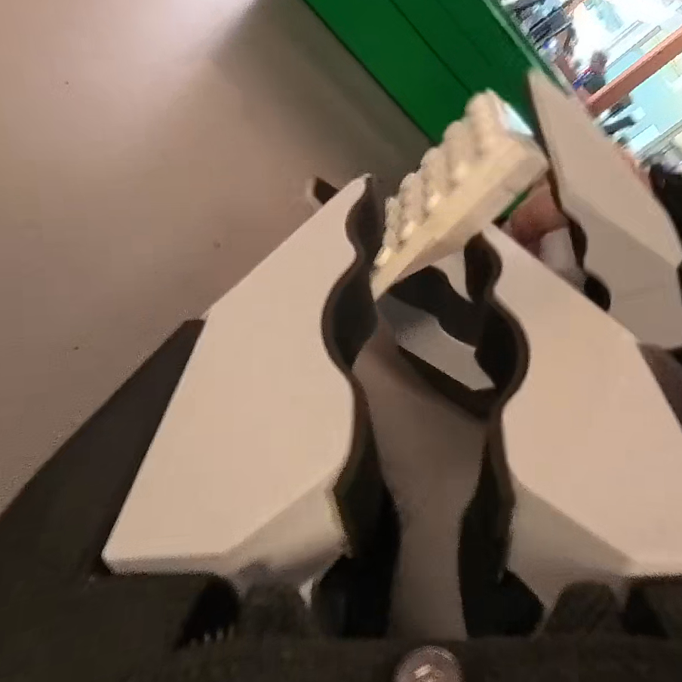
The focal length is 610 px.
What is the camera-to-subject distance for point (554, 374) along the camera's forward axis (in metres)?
0.08

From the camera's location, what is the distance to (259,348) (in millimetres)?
95

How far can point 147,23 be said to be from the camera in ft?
0.84

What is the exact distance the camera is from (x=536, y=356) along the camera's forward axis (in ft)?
0.29

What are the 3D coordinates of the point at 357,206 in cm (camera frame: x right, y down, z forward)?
(0.4, -2.8, 12.3)

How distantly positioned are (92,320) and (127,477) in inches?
3.67

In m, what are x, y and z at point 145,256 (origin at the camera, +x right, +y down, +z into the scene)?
(-0.054, -0.026, 0.187)

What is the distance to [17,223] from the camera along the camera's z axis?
0.16m

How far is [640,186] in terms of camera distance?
0.13 metres

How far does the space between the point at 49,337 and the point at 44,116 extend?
0.08 m

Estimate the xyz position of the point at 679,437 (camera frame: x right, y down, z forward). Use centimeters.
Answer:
(4.4, 1.2, 7.3)

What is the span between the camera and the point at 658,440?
73mm

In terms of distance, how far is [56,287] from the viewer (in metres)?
0.16

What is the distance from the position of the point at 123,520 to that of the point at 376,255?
71 millimetres

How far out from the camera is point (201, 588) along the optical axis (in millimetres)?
67
